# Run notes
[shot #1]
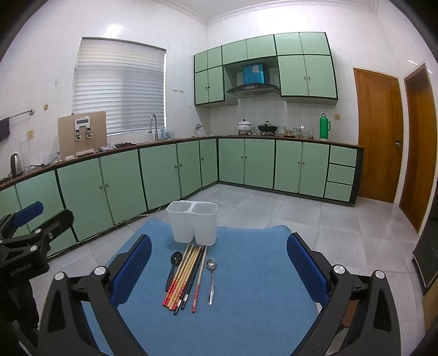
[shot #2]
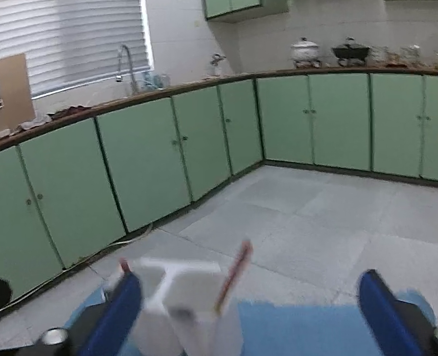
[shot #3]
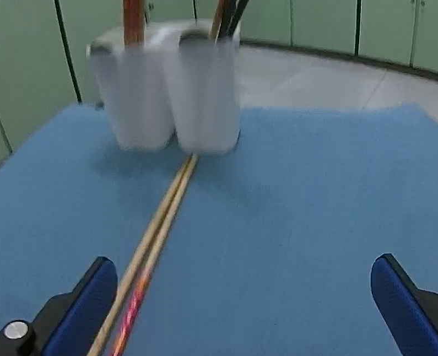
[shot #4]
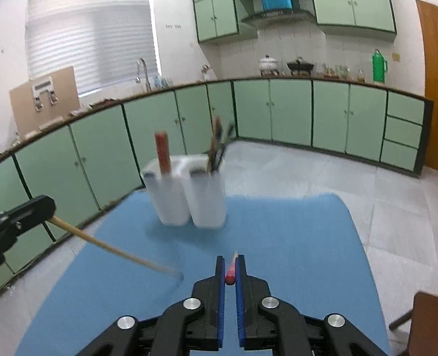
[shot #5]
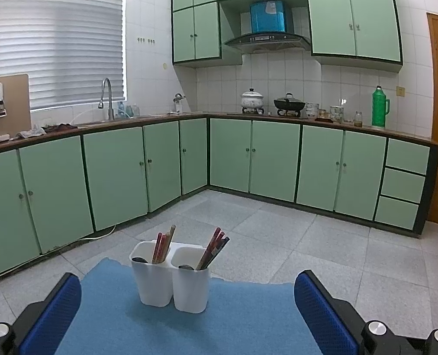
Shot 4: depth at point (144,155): 1642 mm
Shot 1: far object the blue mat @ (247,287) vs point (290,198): Point (290,198)
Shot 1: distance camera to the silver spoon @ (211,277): 374 mm
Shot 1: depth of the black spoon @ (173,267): 400 mm
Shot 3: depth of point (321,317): 192 mm
